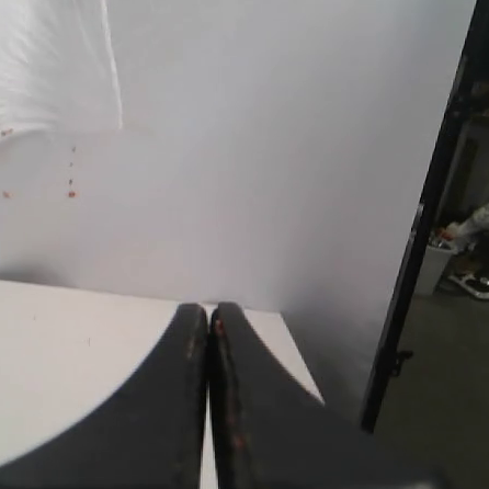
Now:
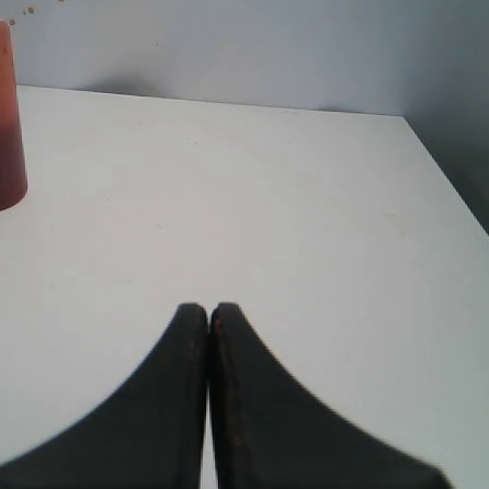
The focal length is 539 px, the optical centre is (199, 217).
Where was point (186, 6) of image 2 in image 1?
[91, 212]
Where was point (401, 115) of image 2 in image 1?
[278, 311]
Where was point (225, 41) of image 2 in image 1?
[124, 242]
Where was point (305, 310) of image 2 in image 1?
out of view
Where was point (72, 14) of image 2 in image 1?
out of view
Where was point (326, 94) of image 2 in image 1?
[213, 292]
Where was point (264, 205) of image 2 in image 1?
hidden
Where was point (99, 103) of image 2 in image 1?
out of view
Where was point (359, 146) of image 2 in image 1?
hidden
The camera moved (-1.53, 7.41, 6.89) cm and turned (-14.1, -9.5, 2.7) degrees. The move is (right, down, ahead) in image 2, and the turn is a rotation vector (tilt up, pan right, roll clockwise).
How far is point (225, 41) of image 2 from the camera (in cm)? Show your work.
Match in image 1: (124, 242)
Lens distortion: small
Corrected for the turn = (124, 242) rotated by (14.1, 9.5, -2.7) degrees = (212, 109)
Parallax in y = 109 - 41 = 68 px
Pixels from centre = 109 - 217 = -108 px
Depth = (focal length * move down - pixels from centre * move ahead) / parallax = (539 * 7.41 - (-108) * 6.89) / 68 = (3993.99 - (-744.12)) / 68 = 4738.11 / 68 = 69.7 cm
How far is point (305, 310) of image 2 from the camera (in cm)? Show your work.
Match in image 1: out of view, so can't triangulate
Depth: about 39.7 cm
